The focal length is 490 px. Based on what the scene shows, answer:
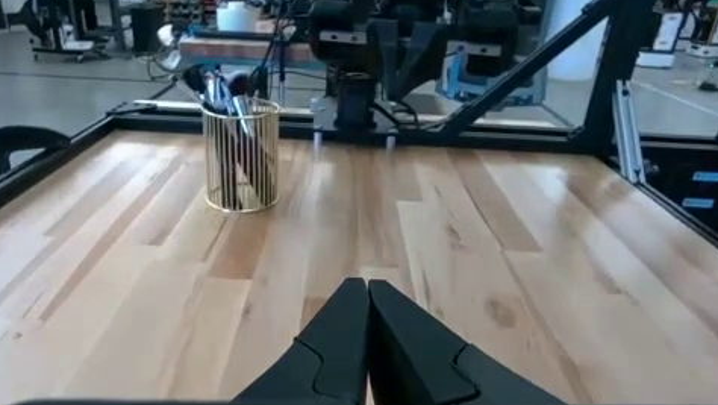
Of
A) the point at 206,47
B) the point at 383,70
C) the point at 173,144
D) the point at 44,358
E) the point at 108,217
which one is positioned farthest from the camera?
the point at 206,47

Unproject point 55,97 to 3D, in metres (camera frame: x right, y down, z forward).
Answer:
(-2.336, -0.805, 3.636)

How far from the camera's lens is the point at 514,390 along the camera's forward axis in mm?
62

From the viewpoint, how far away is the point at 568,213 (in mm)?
566

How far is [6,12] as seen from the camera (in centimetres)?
437.0

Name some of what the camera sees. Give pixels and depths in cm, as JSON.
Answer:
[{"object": "brushes", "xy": [224, 87], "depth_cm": 49.7}, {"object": "cup", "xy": [241, 158], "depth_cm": 49.7}]

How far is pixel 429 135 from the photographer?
746mm

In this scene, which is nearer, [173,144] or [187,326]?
[187,326]

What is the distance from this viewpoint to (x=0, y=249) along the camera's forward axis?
0.407m

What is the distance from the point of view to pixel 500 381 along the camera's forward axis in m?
0.064

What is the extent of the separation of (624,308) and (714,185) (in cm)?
50.6

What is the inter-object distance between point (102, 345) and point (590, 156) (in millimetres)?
704

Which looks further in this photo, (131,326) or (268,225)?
(268,225)

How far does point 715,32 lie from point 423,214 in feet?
16.449

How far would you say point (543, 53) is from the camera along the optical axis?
69.9 cm

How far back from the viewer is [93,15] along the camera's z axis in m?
4.440

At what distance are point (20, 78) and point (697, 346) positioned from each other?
16.139ft

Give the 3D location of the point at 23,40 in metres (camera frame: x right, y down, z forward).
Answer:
(-3.441, -1.663, 4.835)
